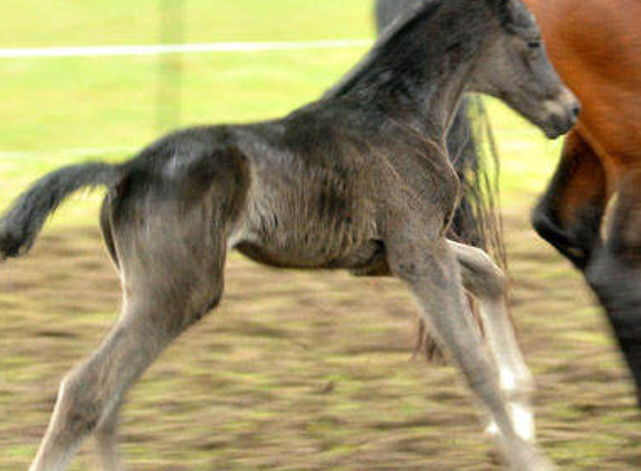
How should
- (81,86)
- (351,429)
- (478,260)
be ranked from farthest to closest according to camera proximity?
1. (81,86)
2. (351,429)
3. (478,260)

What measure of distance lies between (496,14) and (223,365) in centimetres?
385

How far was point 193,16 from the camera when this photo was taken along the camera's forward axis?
22286 mm

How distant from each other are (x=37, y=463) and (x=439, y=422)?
345 centimetres

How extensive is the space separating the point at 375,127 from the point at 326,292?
578 centimetres

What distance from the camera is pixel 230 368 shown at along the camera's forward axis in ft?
39.5

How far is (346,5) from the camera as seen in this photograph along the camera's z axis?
23.1 metres

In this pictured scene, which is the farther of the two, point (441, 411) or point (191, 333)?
point (191, 333)

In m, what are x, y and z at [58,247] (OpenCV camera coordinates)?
(-1.35, 0.06, 15.35)

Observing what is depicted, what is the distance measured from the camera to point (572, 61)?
9.87 m

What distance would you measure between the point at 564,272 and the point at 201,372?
326 cm

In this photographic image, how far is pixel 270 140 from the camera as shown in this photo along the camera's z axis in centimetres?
797

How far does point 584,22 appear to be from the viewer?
9.82 m

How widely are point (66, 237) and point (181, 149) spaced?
316 inches

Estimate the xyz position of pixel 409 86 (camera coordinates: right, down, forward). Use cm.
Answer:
(25, -42, 849)

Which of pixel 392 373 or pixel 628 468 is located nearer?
pixel 628 468

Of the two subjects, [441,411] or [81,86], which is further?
[81,86]

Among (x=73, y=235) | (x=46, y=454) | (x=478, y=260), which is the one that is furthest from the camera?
(x=73, y=235)

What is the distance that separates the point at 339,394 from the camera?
448 inches

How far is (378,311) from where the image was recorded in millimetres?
13575

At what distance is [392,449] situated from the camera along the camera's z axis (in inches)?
399

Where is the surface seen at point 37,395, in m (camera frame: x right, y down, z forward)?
(-1.07, 0.61, 11.31)

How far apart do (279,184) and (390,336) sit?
500cm
